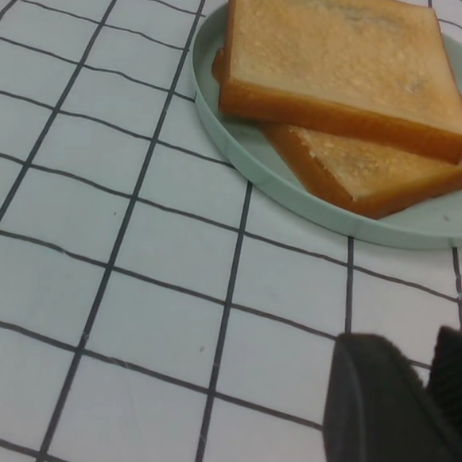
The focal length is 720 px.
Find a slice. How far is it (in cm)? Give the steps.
Position in the image: (339, 64)
Edges: (226, 33), (455, 82)
Apparent span = sqrt((455 - 226)**2 + (82 - 33)**2) = 234 px
Physical span ~ 11.3 cm
Distance from the camera = focal length * physical span / apparent span = 720 * 11.3 / 234 = 34.8 cm
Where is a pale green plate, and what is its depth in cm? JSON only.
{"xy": [456, 219], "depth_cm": 32.5}
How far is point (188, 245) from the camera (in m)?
0.28
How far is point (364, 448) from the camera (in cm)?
8.8
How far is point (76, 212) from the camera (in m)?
0.28
